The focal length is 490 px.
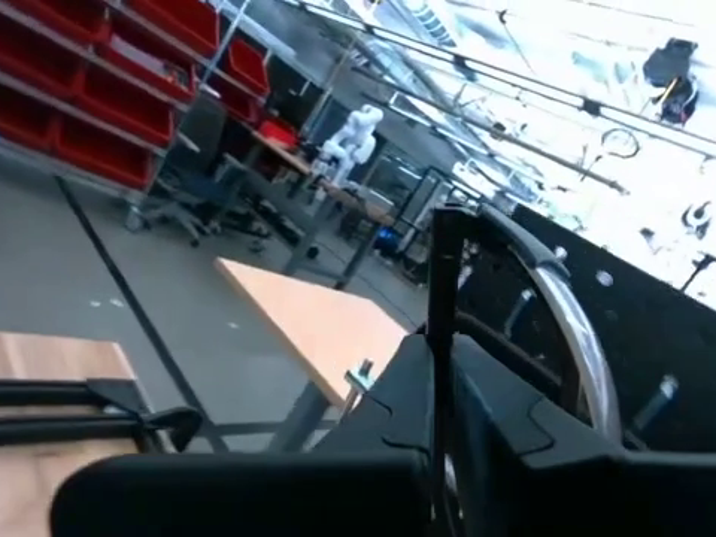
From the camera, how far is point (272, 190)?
3.889 metres

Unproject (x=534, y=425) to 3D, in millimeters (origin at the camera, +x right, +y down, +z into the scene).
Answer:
(24, 21, 63)

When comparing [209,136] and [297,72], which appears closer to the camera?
[209,136]

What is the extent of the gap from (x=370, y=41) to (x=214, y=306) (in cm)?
351.0

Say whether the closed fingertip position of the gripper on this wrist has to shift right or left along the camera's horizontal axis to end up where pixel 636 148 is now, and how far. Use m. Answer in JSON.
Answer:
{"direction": "right", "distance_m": 2.478}

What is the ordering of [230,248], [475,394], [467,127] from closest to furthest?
1. [475,394]
2. [230,248]
3. [467,127]

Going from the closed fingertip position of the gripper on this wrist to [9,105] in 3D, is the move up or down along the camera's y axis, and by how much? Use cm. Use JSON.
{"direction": "up", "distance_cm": 91.5}

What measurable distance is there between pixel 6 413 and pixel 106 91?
9.994ft

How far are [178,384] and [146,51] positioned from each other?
2.105 metres

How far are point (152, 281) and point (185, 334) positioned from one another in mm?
543

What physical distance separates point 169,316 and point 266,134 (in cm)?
191.1

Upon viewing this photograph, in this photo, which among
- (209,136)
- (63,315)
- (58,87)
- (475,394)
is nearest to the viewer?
(475,394)

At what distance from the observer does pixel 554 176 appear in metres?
4.661

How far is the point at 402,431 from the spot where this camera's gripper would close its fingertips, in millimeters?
47

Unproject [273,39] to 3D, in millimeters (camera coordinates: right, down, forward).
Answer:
(-793, -2179, 4640)

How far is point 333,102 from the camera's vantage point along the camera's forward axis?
4.971 meters

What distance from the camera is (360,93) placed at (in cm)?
525.4

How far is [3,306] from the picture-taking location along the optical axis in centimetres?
199.0

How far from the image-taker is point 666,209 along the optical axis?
12.900 feet

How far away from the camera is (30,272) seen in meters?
2.309

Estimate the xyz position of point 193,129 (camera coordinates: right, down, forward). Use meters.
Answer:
(-1.148, -0.979, 3.460)

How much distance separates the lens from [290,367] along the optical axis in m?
2.851

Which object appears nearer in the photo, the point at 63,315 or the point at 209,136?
the point at 63,315

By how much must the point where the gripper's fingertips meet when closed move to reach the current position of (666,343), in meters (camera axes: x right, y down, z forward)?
(0.123, 0.016, 0.102)

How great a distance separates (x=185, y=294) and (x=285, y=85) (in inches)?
103.90

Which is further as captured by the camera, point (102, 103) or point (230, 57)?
point (230, 57)

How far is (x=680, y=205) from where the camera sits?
3.855m
